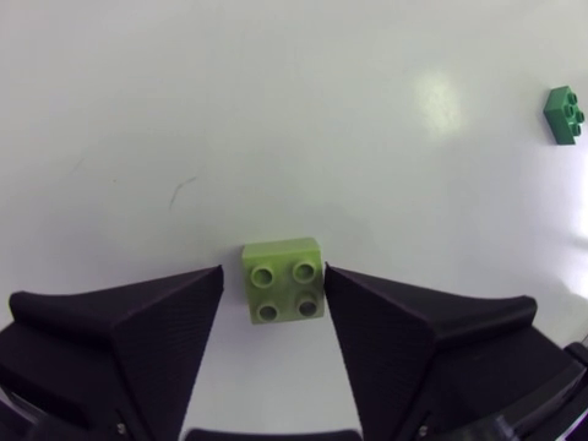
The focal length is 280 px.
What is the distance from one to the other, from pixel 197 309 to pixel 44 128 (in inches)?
5.45

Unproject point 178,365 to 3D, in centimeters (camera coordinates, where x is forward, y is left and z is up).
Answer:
(6.6, 3.2, -4.2)

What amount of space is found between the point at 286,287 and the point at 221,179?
0.054 meters

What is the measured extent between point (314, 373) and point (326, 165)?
0.372ft

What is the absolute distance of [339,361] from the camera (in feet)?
0.465

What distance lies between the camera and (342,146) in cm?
12.1

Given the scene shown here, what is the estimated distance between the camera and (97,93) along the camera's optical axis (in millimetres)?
105

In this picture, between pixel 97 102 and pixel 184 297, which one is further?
pixel 97 102

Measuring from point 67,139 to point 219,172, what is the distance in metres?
0.091

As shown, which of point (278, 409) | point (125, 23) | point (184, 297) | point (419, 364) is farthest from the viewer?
point (278, 409)

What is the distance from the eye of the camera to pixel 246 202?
122mm

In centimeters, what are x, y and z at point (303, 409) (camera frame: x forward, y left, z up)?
(14.8, -0.8, -12.1)

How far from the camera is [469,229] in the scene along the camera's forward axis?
0.441 feet

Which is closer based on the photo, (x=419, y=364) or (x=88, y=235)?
(x=419, y=364)

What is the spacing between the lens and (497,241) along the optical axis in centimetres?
13.8

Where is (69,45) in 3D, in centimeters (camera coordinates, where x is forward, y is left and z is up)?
(9.6, 12.9, 9.9)

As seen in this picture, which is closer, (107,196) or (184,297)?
(184,297)

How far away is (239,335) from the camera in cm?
13.3

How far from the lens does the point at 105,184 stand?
0.114 metres

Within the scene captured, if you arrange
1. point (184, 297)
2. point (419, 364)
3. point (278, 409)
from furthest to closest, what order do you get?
point (278, 409)
point (184, 297)
point (419, 364)

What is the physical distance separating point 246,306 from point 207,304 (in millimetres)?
41

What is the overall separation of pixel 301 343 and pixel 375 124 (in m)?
0.116

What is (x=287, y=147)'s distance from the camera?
119 millimetres
